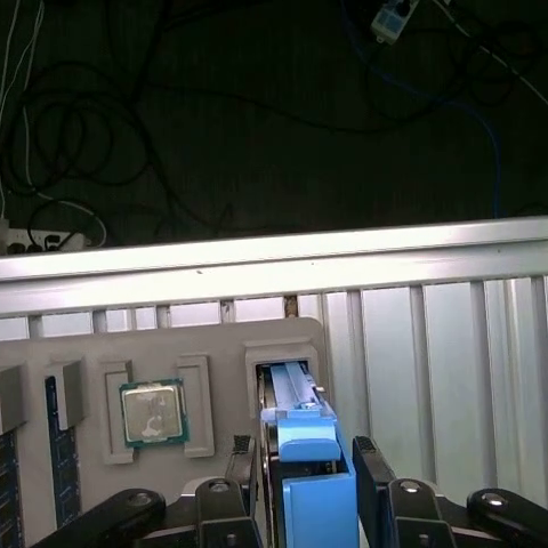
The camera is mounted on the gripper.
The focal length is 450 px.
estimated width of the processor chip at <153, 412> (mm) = 36
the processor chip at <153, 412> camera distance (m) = 0.26
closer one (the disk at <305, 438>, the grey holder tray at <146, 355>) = disk
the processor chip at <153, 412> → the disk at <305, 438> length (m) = 0.16
